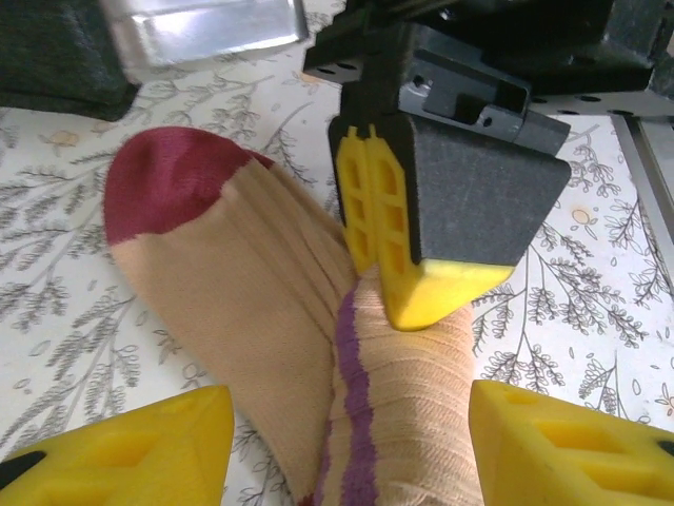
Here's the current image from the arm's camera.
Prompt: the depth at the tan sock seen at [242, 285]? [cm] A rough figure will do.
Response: 17 centimetres.

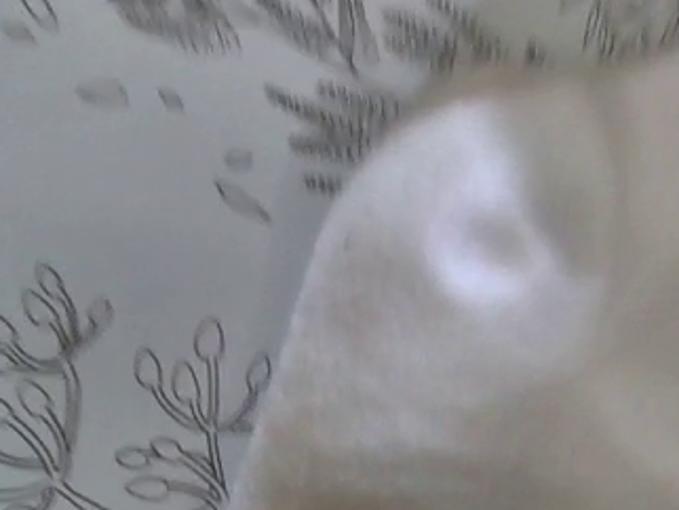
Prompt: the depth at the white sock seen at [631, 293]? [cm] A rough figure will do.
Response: 13 centimetres.

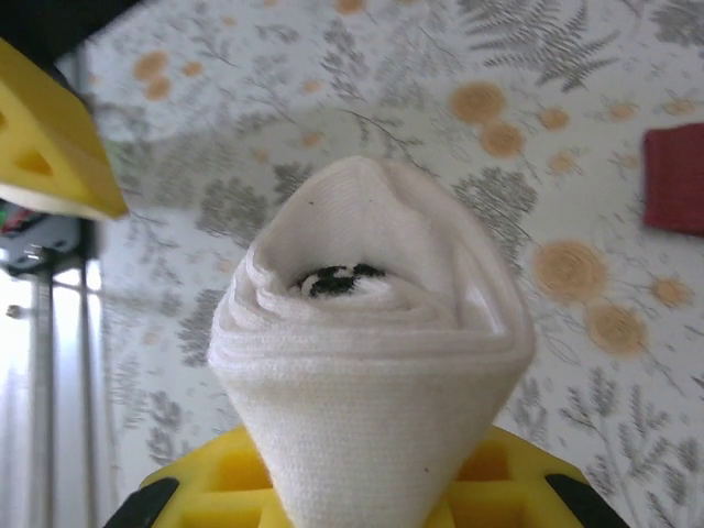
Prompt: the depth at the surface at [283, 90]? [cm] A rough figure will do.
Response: 38 centimetres.

